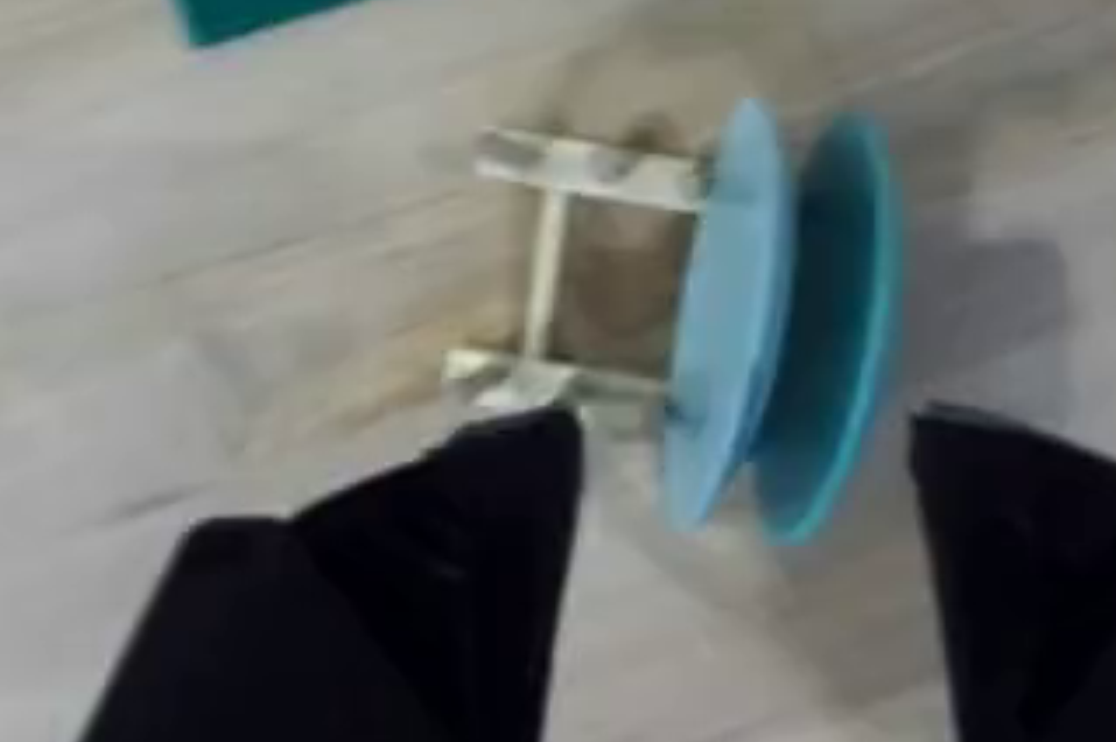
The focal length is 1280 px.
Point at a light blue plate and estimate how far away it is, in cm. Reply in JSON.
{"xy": [746, 225], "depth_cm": 30.8}
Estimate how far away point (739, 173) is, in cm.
32.8
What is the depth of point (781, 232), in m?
0.280
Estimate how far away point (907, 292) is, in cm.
40.0
